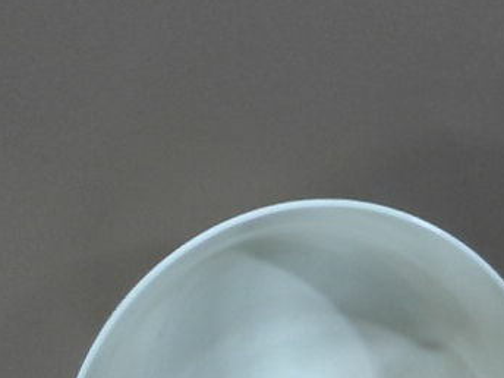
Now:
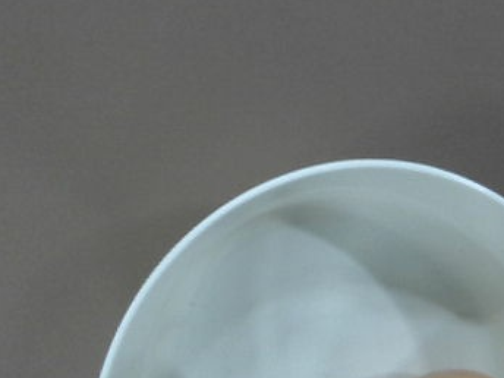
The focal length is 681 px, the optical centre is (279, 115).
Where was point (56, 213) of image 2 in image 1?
[30, 246]
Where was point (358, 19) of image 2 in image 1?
[322, 60]
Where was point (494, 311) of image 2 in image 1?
[449, 340]
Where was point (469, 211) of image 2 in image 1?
[423, 247]
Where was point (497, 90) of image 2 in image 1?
[454, 127]
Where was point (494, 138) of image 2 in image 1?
[451, 173]
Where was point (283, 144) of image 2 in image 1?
[250, 179]
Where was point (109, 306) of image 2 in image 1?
[80, 336]
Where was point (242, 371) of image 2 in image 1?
out of view
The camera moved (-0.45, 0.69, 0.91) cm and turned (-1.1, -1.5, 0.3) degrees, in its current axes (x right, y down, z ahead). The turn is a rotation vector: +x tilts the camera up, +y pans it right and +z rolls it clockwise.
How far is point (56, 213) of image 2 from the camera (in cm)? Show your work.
Match in image 1: (30, 246)
Lens distortion: small
Without the rotation = (30, 246) rotated by (1.1, 1.5, -0.3) degrees = (51, 233)
Shift in y = 233 - 213 = 20 px
Pixels from centre = 233 - 115 = 118 px
Depth = (focal length * move down - pixels from centre * move ahead) / shift = (681 * 0.69 - 118 * 0.91) / 20 = (469.89 - 107.38) / 20 = 362.51 / 20 = 18.1 cm
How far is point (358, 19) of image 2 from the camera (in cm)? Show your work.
Match in image 1: (322, 60)
Lens distortion: small
Without the rotation = (322, 60) rotated by (1.1, 1.5, -0.3) degrees = (340, 46)
Shift in y = 46 - 19 = 27 px
Pixels from centre = 46 - 115 = -69 px
Depth = (focal length * move down - pixels from centre * move ahead) / shift = (681 * 0.69 - (-69) * 0.91) / 27 = (469.89 - (-62.79)) / 27 = 532.68 / 27 = 19.7 cm
